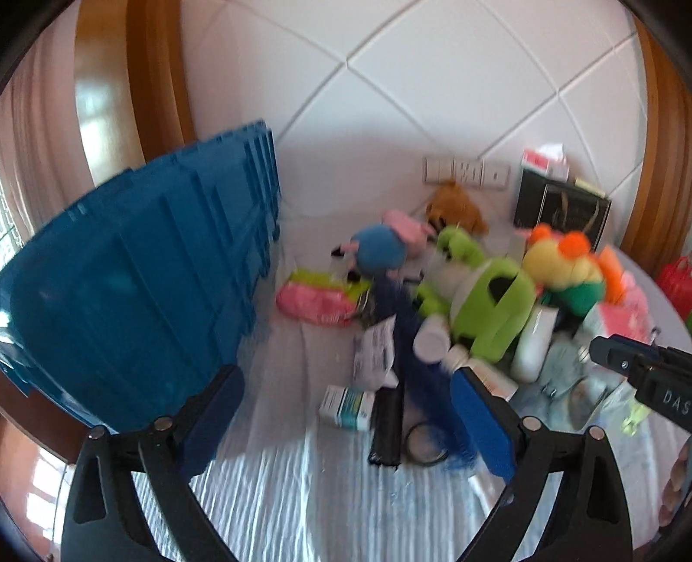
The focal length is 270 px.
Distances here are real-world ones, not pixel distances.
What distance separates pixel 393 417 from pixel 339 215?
595 mm

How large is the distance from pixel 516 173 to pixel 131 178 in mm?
817

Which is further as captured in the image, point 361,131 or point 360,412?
point 361,131

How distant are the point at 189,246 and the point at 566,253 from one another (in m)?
0.43

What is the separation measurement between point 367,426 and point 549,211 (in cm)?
63.7

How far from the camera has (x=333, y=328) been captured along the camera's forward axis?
41.2 cm

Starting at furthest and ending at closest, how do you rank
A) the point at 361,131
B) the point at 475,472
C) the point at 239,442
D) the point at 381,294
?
the point at 361,131
the point at 381,294
the point at 239,442
the point at 475,472

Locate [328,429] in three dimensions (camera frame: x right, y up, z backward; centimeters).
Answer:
(-2.1, -17.7, -28.2)

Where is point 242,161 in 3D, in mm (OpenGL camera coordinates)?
(-143, 167, -324)

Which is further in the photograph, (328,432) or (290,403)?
(290,403)

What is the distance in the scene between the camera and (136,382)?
0.13m

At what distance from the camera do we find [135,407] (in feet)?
0.40

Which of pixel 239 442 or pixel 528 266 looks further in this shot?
pixel 528 266

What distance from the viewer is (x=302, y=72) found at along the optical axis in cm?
50.7

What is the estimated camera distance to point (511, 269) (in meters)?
0.28

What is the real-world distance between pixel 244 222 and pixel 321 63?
19.47 inches

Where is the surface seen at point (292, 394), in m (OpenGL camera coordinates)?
(-0.070, -0.149, -0.324)

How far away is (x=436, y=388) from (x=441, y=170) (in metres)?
0.57

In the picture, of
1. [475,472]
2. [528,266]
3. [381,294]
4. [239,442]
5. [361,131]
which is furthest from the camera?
[361,131]

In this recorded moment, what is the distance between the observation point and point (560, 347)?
25.9 centimetres

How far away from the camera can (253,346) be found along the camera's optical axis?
1.290 feet

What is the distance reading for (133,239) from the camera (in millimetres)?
130

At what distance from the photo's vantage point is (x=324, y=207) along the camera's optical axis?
739 mm
